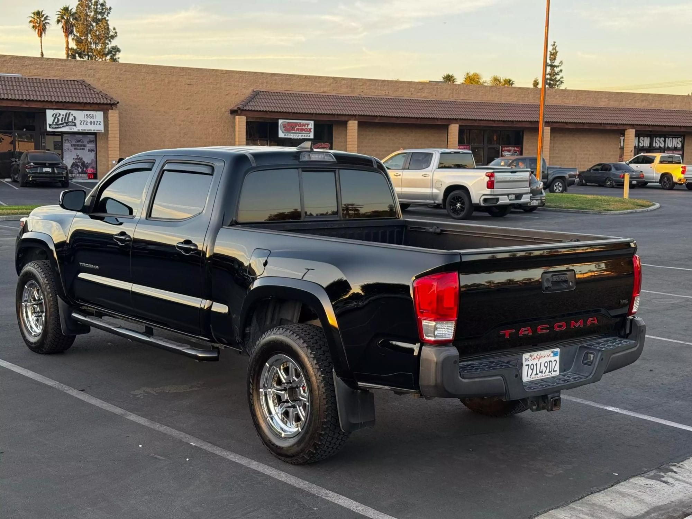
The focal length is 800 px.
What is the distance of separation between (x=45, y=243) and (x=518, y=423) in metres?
4.53

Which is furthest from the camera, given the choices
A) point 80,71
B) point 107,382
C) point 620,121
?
point 620,121

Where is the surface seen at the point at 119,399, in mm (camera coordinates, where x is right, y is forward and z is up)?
(-1768, 6258, -1095)

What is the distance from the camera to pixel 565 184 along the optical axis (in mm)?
37562

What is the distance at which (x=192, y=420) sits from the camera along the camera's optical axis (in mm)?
5785

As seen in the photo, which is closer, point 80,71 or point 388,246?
point 388,246

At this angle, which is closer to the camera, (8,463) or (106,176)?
(8,463)

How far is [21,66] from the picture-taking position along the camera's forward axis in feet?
127

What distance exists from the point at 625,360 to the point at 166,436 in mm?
3089

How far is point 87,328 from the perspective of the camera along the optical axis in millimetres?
7441

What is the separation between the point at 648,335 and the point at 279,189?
4.92m

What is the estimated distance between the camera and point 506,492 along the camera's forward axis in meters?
4.65

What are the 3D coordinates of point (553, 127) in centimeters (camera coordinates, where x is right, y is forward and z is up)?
(1283, 4959, 819)

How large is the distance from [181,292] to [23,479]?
1785 mm

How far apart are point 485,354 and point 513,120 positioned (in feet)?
147

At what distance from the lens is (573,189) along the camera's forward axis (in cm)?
4172

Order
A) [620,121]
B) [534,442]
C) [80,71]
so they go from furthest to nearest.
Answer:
[620,121] → [80,71] → [534,442]

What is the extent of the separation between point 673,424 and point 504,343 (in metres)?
2.06

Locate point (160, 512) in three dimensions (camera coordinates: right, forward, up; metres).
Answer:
(-0.99, 4.27, -1.35)

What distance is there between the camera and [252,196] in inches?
235

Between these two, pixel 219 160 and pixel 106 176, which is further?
pixel 106 176

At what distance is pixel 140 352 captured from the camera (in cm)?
781

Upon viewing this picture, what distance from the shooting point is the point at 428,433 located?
568 cm
